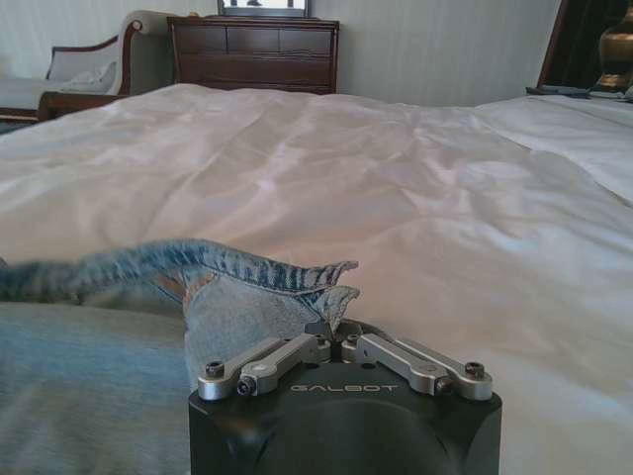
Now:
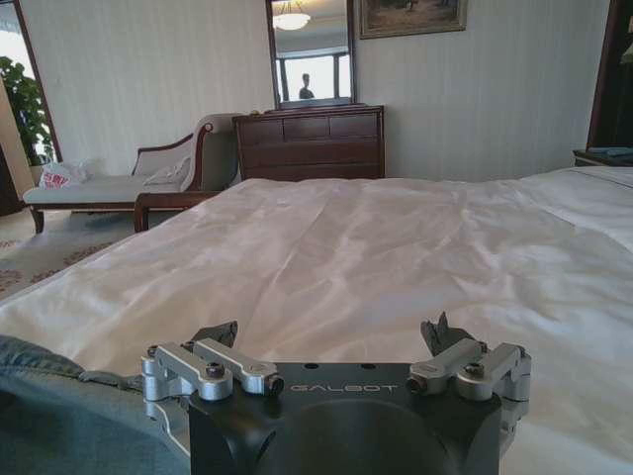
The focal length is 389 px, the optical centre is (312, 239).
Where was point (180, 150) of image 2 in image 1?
[105, 54]
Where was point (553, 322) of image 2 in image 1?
[512, 238]
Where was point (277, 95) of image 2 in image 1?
[221, 0]
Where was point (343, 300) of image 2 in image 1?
[270, 206]
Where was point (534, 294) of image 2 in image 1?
[491, 210]
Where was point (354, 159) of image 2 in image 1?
[304, 81]
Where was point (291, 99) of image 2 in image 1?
[237, 5]
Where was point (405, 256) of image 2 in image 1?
[349, 166]
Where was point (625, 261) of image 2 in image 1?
[585, 182]
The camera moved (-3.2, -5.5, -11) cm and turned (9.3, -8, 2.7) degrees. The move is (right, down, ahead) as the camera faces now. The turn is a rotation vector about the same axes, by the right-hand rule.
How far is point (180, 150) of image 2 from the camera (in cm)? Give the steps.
Same point in image 1: (105, 54)
Lens distortion: small
With the camera's turn undone = (105, 54) rotated by (-9.3, 8, -2.7) degrees = (174, 142)
Disparity in y = 142 - 150 = -8 px, too small to triangulate
Estimated depth ≈ 350.9 cm
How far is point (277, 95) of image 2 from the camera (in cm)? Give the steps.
Same point in image 1: (221, 0)
Lens distortion: small
With the camera's turn undone = (221, 0) rotated by (-9.3, 8, -2.7) degrees = (273, 87)
Disparity in y = 87 - 95 = -8 px, too small to triangulate
Estimated depth ≈ 330.7 cm
